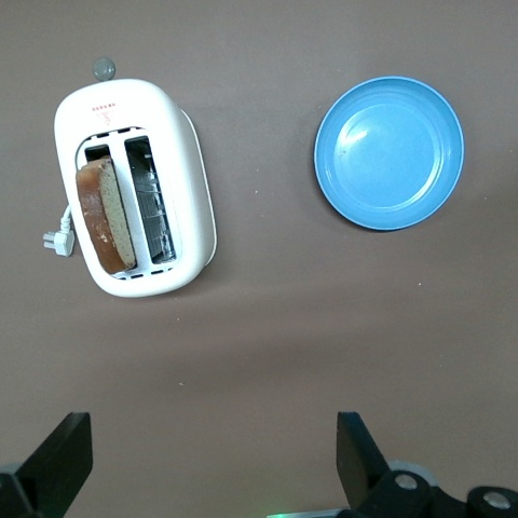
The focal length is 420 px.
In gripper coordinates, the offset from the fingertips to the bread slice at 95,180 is 11.7cm to the left, 11.6cm up and 20.8cm forward.
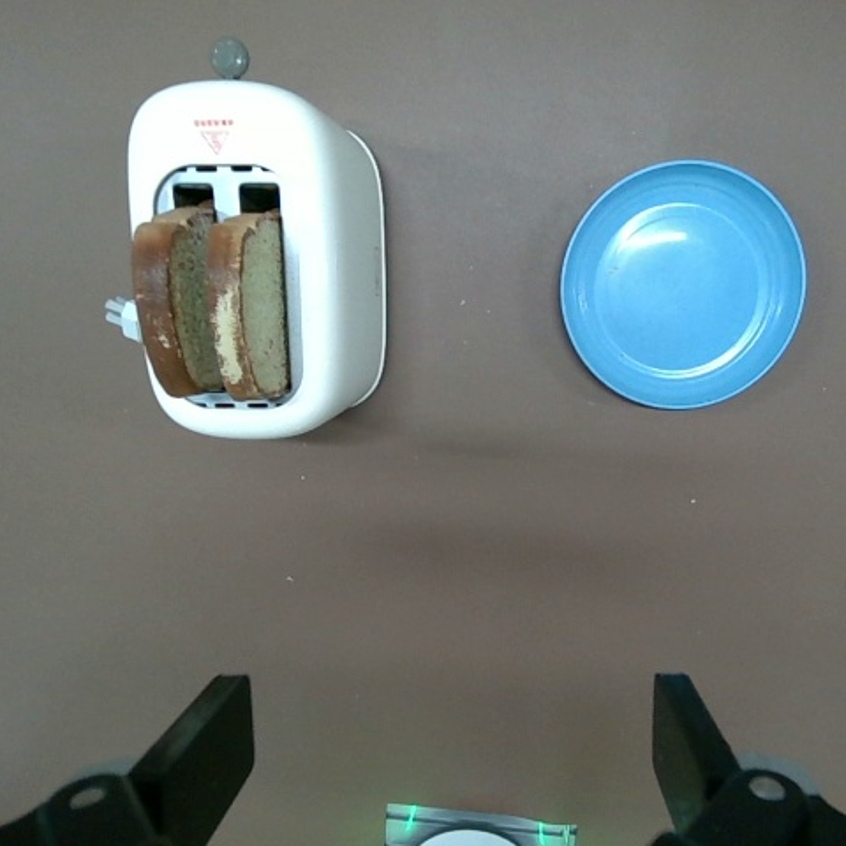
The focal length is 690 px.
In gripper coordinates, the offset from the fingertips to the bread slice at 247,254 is 12.7cm to the left, 14.0cm up and 22.0cm forward.
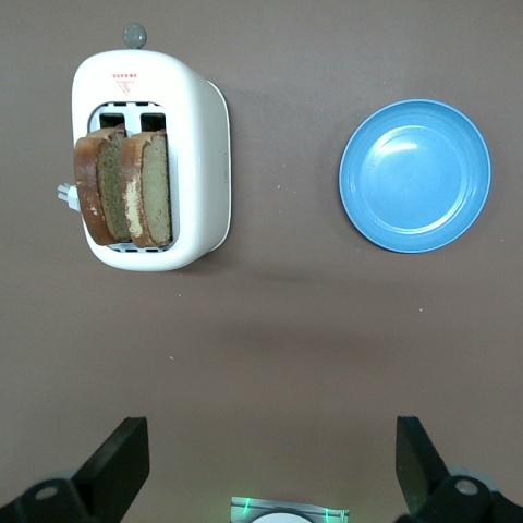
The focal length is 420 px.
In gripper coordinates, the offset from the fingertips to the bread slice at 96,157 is 16.6cm to the left, 13.8cm up and 21.0cm forward.
